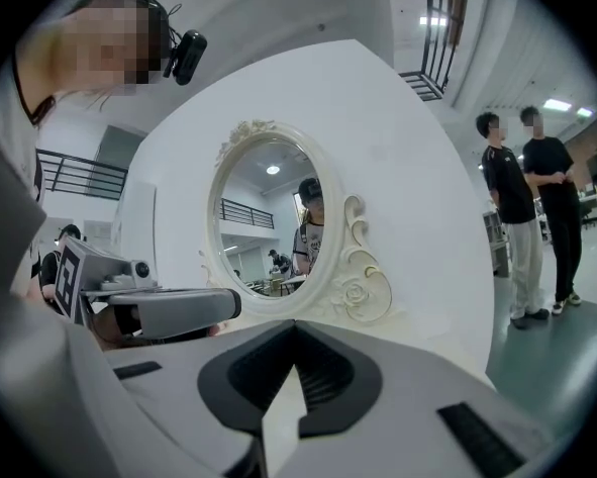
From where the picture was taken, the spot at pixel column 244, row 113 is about 20.4 inches away.
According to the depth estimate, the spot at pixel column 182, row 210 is 26.5 inches from the camera.
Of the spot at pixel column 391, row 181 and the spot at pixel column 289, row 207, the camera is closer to the spot at pixel column 391, row 181.
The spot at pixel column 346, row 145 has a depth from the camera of 14.2 inches.
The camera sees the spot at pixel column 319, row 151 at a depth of 14.2 inches.
